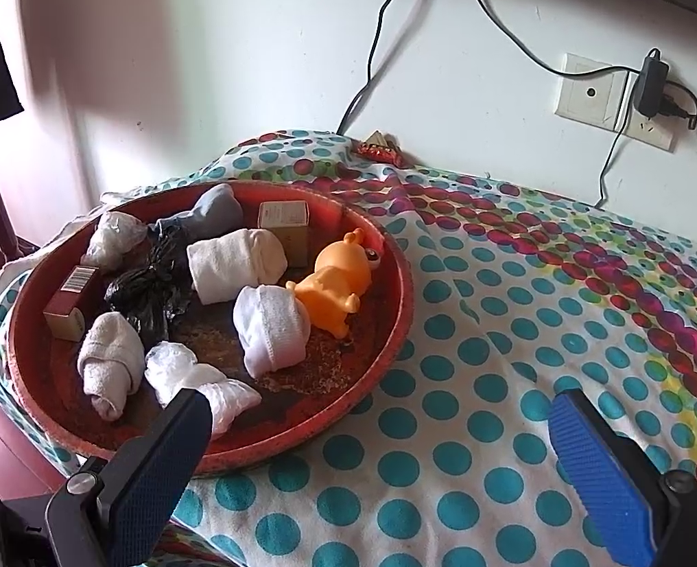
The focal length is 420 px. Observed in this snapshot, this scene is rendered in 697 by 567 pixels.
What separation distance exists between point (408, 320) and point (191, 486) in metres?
0.176

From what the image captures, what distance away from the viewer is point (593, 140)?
473 mm

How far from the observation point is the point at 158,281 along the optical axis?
325 millimetres

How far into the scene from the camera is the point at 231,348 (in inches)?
12.02

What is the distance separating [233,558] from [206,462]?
2.75 inches

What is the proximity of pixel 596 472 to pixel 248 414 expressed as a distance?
0.223m

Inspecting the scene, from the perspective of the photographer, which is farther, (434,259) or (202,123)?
(202,123)

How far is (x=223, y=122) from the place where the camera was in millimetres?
682

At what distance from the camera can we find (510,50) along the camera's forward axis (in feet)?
1.484

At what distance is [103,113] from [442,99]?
74.0cm

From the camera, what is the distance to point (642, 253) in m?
0.436

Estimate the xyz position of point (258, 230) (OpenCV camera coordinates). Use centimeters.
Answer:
(-7.3, -4.2, 33.6)

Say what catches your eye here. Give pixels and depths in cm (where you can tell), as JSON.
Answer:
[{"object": "bare cloth", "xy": [519, 357], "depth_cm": 30.6}, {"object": "clear bag", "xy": [207, 385]}]

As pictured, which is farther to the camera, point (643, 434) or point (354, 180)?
point (354, 180)

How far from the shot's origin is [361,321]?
332mm

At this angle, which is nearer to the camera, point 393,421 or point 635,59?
point 393,421

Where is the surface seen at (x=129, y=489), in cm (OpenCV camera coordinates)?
(-4.5, 4.2, 7.0)

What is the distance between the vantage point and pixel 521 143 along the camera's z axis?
0.519 metres
